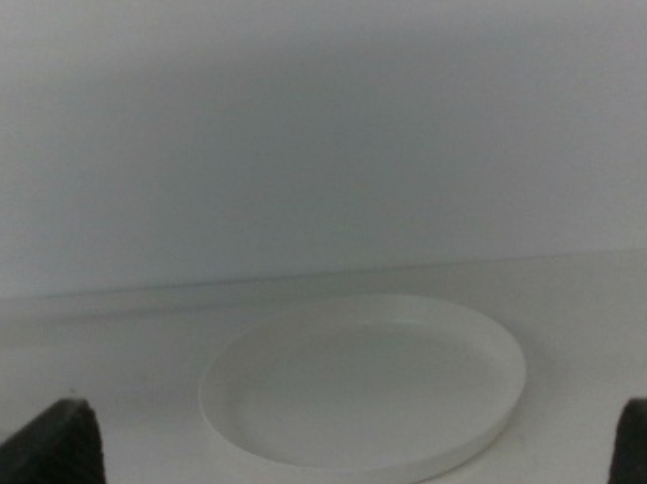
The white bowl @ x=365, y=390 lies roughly 36.9cm from the fingertips.
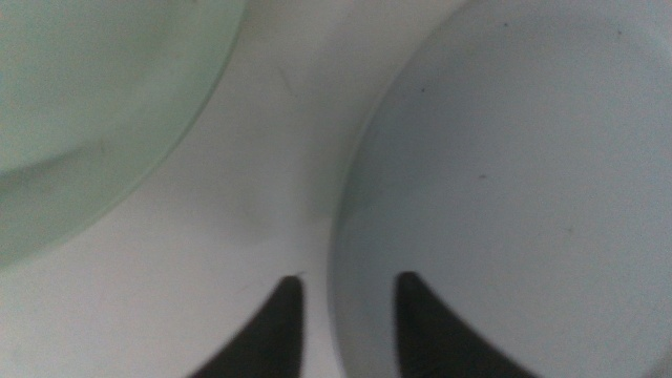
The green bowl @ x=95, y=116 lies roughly 8.5cm from the fingertips.
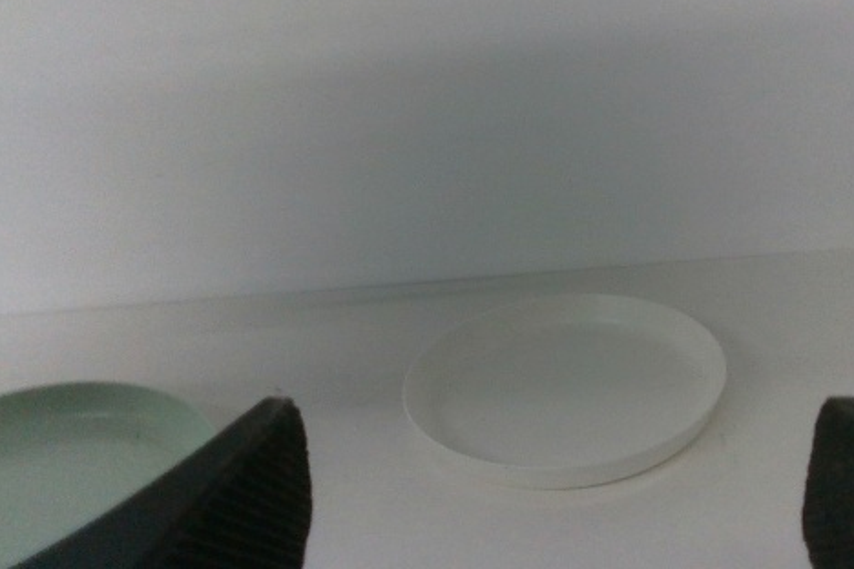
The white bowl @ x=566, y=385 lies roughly 37.2cm from the fingertips.
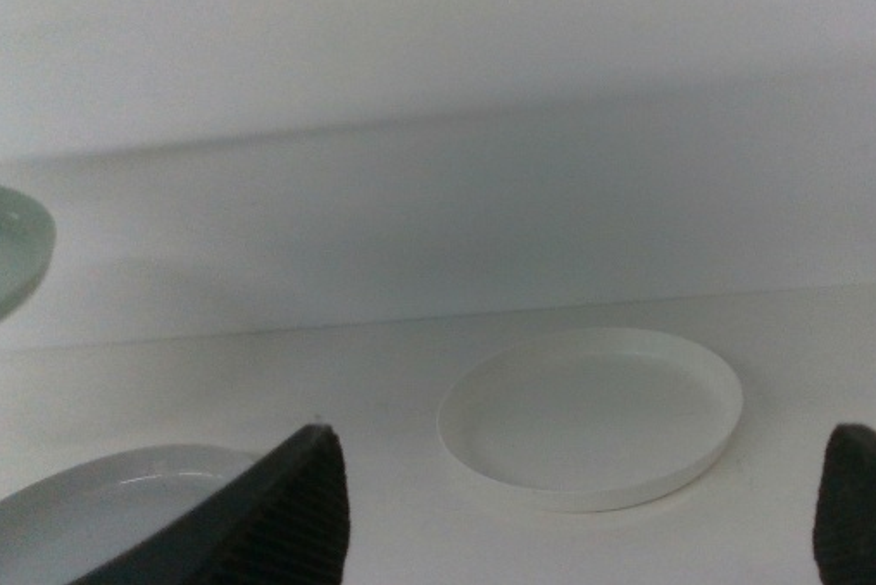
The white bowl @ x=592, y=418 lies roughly 36.4cm from the fingertips.
